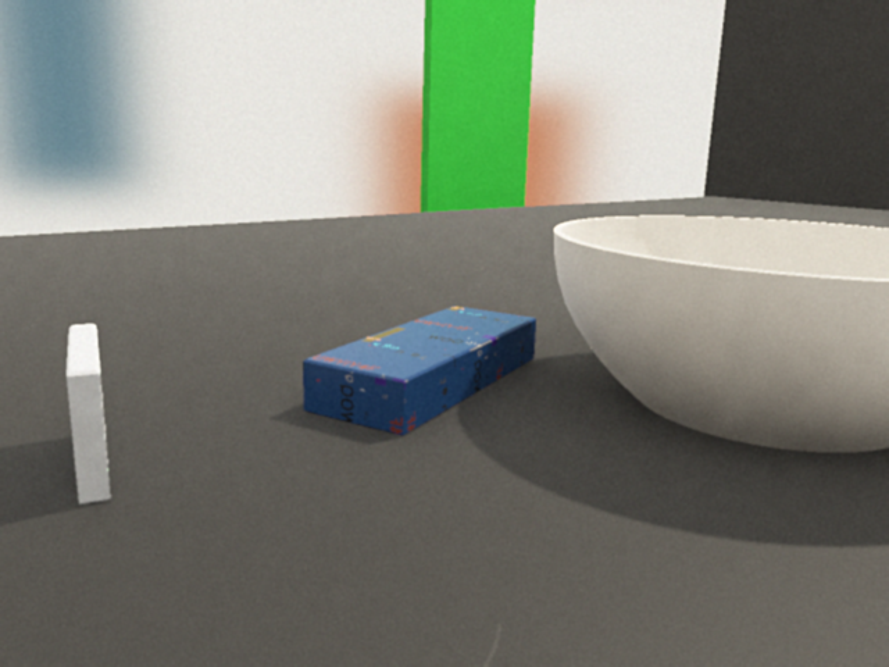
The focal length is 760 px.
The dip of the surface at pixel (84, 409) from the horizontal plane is 90 degrees.
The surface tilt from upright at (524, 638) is 90 degrees.
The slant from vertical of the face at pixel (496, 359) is 0 degrees.
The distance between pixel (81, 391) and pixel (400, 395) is 3.6 inches.
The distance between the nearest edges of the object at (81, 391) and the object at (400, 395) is 2.4 inches.
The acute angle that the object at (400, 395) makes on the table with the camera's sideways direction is 60 degrees.
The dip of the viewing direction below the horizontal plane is 14 degrees.
